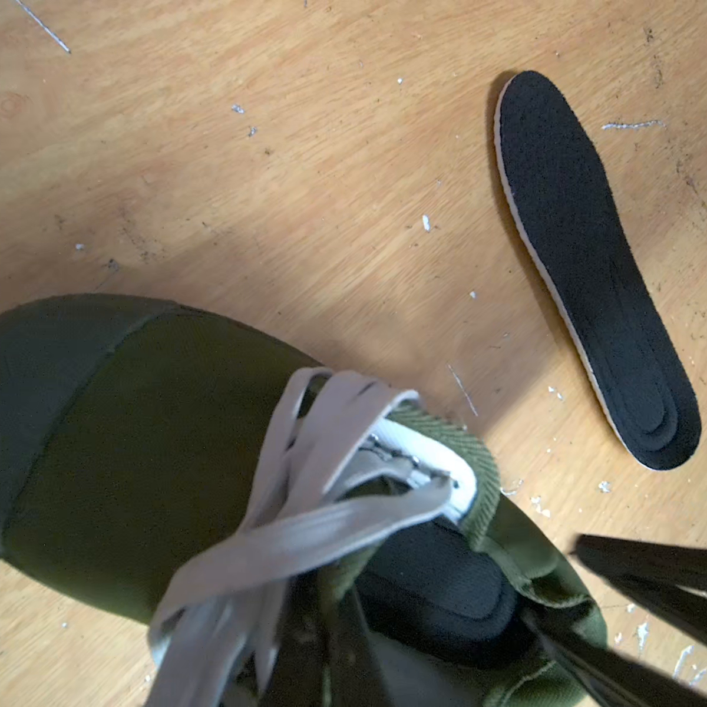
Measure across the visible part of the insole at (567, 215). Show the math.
True size ~ 24.1 cm
Edge pixels: (512, 78), (669, 468)
Apparent size = sqrt((669 - 512)**2 + (468 - 78)**2) = 420 px
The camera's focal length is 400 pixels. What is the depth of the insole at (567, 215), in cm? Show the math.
Distance from the camera = focal length * true size / apparent size = 400 * 24.1 / 420 = 23.0 cm
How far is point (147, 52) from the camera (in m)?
0.173
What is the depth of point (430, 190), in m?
0.216
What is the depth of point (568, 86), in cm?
25.7
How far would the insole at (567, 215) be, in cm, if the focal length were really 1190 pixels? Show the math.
Distance from the camera = focal length * true size / apparent size = 1190 * 24.1 / 420 = 68.3 cm
